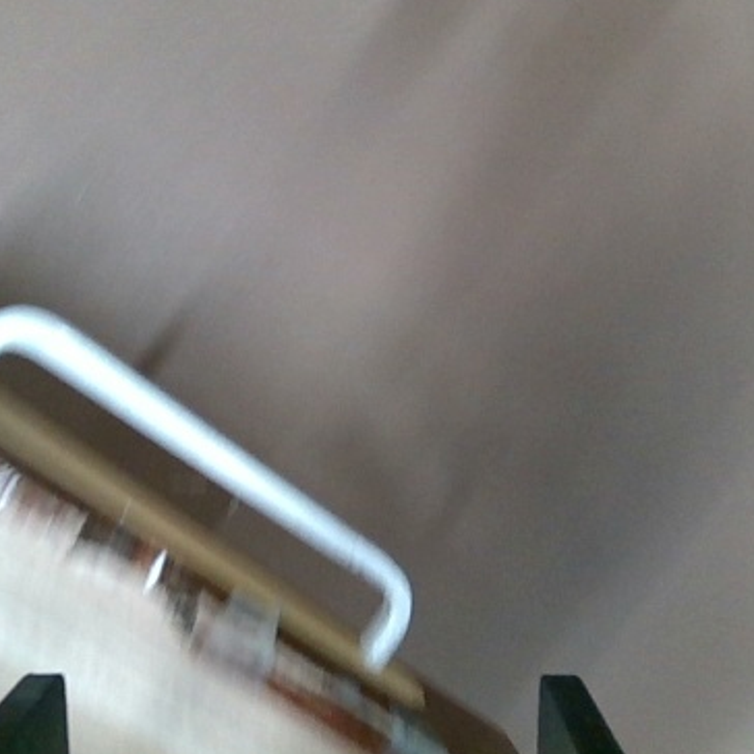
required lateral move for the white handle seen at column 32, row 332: Left.
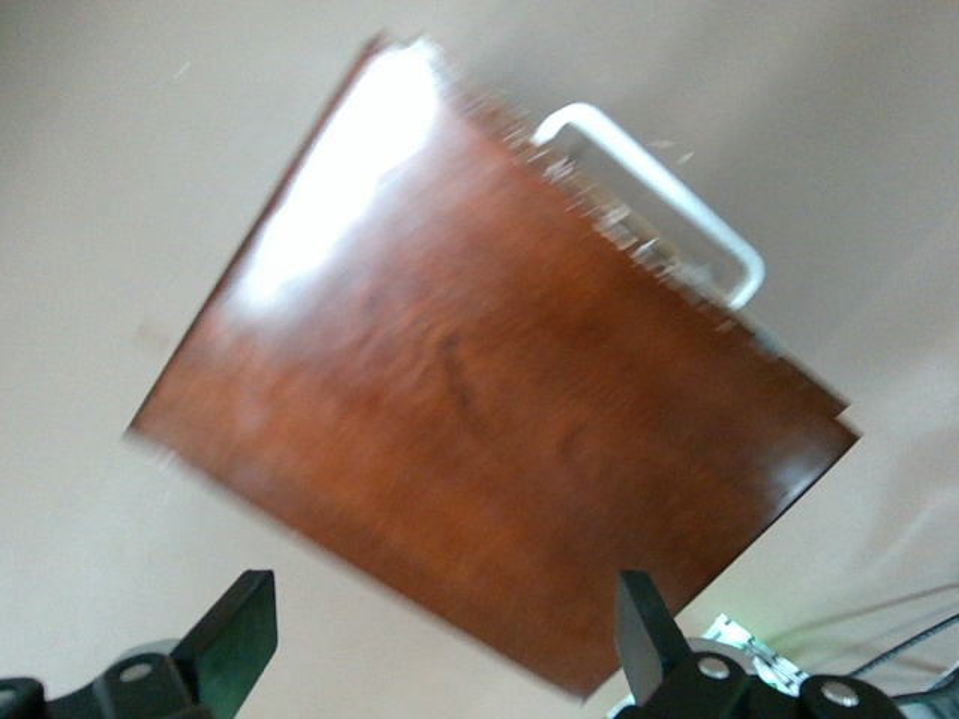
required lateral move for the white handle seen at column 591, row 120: Right.
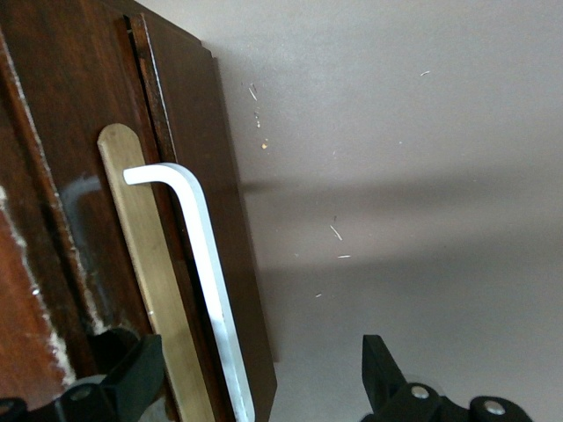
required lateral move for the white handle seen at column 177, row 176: Left.
